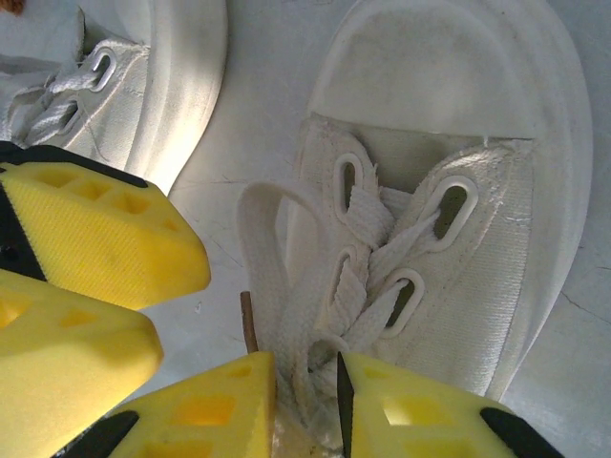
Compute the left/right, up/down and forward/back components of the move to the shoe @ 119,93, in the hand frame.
9.5 cm left, 5.2 cm up and 13.3 cm forward to get there.
